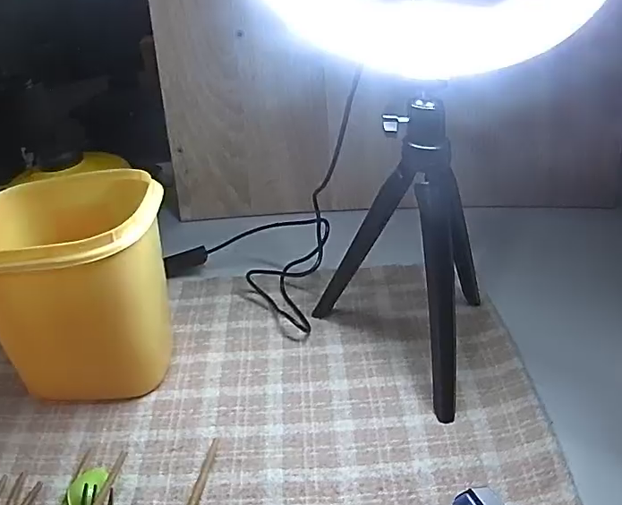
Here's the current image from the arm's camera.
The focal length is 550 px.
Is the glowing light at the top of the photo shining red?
No, the light is shining bright white.
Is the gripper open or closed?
The gripper's jaws can't be clearly made out in this photo, so it isn't possible to tell.
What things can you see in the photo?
Ring light on a tripod, cable, yellow tub, checked cloth, wooden sticks, green utensil, wooden board
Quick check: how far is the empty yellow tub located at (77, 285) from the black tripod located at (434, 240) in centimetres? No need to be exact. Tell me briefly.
Best guess: 22 cm.
